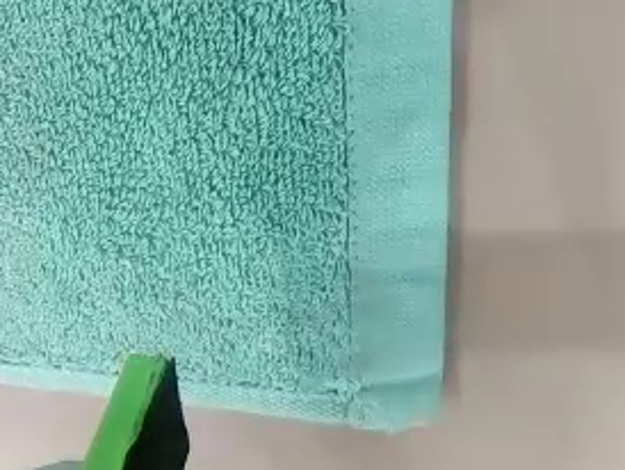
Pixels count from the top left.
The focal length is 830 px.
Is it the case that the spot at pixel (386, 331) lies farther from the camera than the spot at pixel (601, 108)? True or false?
True
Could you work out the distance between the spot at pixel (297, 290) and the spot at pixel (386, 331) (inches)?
Roughly 0.8 in in a straight line.
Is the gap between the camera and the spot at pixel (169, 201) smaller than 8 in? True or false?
True
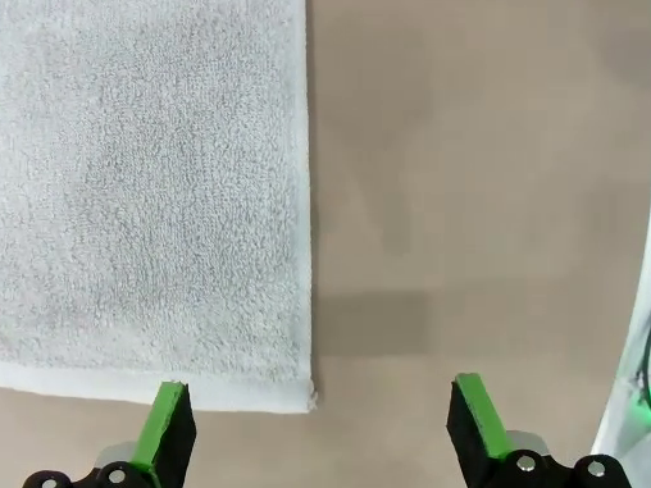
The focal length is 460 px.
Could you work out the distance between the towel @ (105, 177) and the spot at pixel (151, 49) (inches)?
Roughly 2.1 in in a straight line.
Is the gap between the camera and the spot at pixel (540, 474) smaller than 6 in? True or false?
True
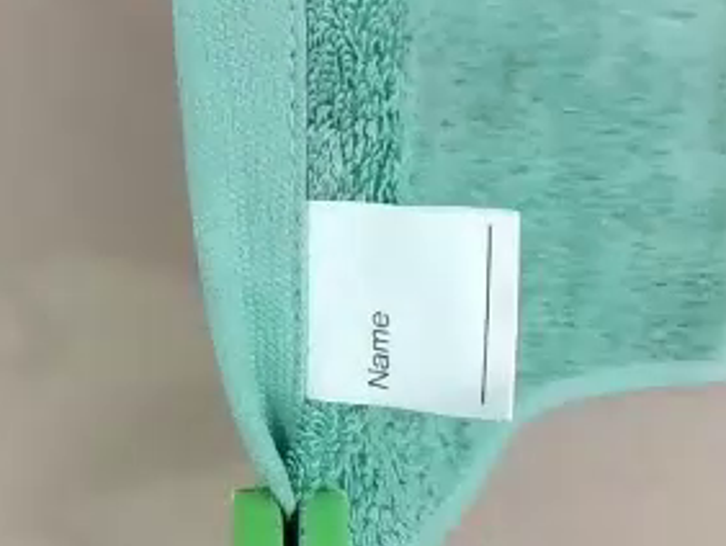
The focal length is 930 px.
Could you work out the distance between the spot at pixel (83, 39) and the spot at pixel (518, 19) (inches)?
Roughly 3.8 in in a straight line.
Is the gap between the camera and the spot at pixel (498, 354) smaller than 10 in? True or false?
True
